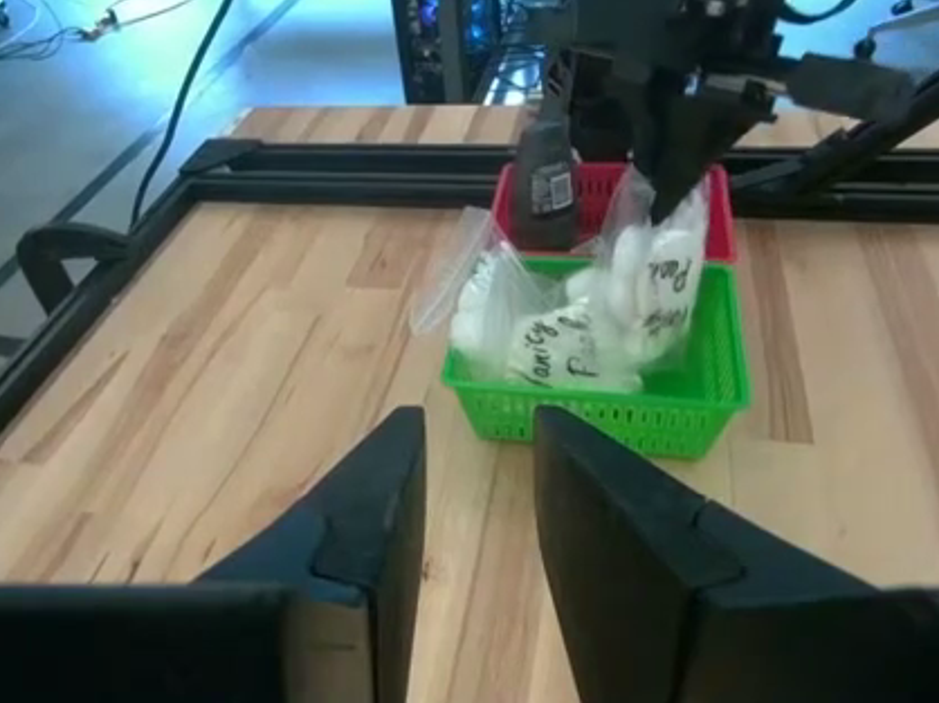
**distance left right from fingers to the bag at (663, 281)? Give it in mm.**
right 114mm

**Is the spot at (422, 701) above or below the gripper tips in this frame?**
below

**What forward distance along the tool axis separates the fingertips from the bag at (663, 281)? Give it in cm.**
26.4cm

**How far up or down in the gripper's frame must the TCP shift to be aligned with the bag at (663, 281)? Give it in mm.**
down 58mm

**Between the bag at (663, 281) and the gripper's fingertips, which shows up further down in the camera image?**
the gripper's fingertips

